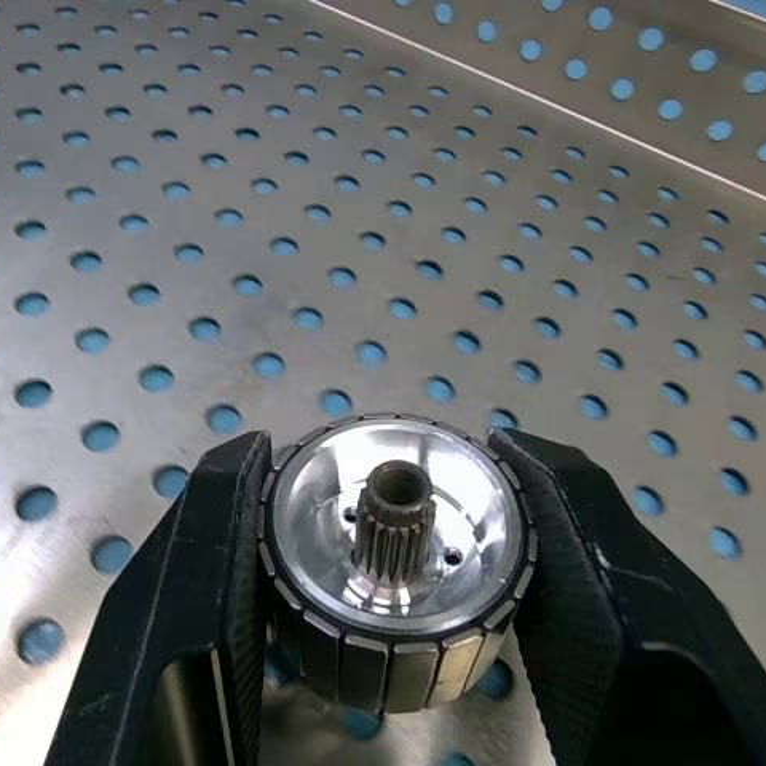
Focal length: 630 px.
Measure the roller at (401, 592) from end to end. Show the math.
Real span ≈ 4.2 cm
Edges: (383, 413), (414, 710)
Apparent span = √((414 - 383)² + (710 - 413)²) = 299 px
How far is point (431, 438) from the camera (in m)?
0.092
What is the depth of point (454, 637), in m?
0.076
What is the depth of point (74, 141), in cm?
17.3
